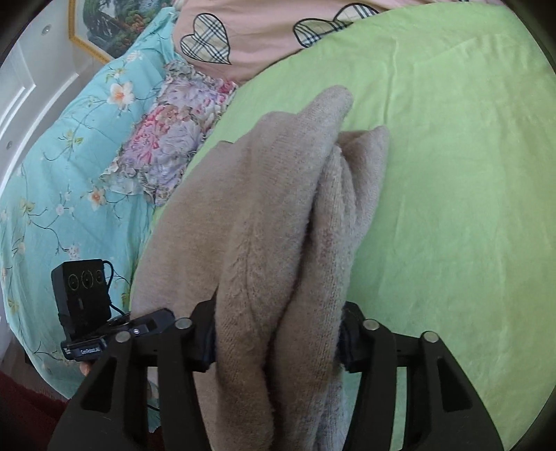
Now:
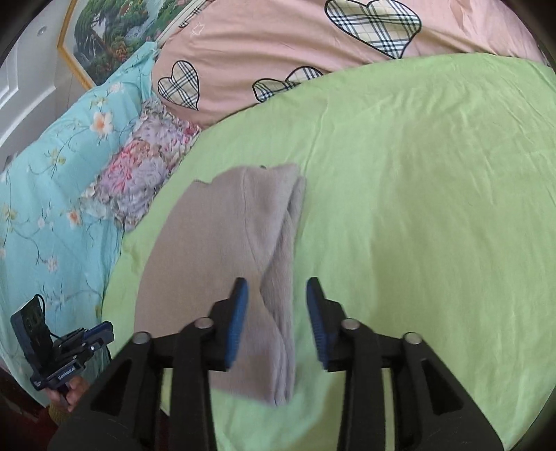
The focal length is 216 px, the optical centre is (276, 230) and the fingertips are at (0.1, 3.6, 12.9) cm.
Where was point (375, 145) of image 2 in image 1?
[477, 96]
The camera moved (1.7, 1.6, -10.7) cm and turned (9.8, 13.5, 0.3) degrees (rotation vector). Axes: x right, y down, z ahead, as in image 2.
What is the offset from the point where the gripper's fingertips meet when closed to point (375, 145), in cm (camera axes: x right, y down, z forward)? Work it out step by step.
Match in image 1: (477, 96)
Lens distortion: too large to triangulate
Depth by eye ≈ 27.4 cm
Right of the camera ≈ 14.6 cm
Down from the camera ≈ -12.5 cm
Offset = (right, down, depth) − fingertips = (14.6, -12.5, 27.4) − (0.1, 3.6, 12.9) = (14.5, -16.1, 14.5) cm
Is that point where the fingertips would close? no
